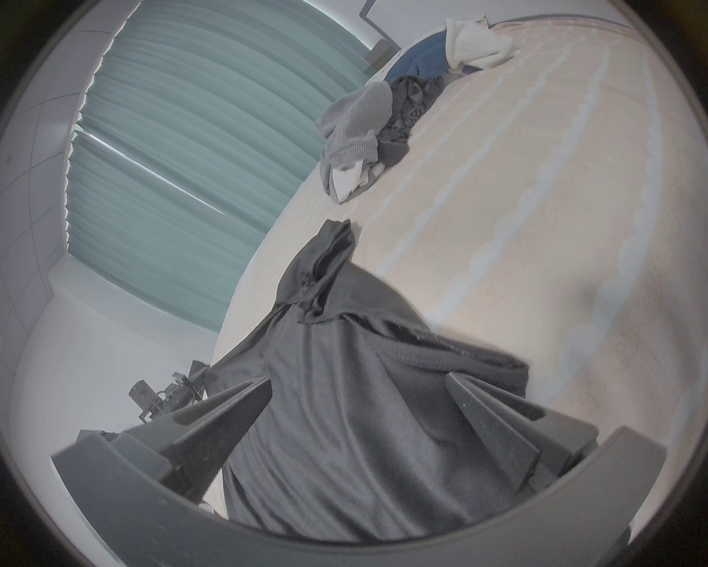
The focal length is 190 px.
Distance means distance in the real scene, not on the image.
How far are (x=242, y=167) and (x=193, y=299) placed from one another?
1.592m

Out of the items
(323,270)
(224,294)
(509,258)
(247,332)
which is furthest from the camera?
(224,294)

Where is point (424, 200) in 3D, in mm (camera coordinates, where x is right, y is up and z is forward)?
(74, 85, 181)

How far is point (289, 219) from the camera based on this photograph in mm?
758

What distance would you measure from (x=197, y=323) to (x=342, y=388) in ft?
9.201

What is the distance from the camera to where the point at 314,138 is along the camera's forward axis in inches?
46.79

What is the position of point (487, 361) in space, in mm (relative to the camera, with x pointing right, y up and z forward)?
(68, -39, 80)

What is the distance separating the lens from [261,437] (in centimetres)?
20.4

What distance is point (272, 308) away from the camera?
37.0 centimetres

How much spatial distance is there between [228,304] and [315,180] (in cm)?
190.8

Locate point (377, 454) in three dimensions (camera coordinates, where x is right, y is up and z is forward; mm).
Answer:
(15, -111, 98)

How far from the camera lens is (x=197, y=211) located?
50.45 inches

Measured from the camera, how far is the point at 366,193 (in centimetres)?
29.2

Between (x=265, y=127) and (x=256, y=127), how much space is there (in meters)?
0.062

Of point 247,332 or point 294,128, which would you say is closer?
point 247,332

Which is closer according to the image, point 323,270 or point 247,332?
point 323,270

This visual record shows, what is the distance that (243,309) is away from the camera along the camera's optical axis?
69.5 cm

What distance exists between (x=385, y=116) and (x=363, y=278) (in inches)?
11.75

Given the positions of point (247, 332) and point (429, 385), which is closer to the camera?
point (429, 385)

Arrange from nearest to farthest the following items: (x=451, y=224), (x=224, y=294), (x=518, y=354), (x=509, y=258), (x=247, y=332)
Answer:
(x=518, y=354) → (x=509, y=258) → (x=451, y=224) → (x=247, y=332) → (x=224, y=294)

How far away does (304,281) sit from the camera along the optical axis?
261 millimetres

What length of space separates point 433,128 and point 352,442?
390mm

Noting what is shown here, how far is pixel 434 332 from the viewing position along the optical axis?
119mm
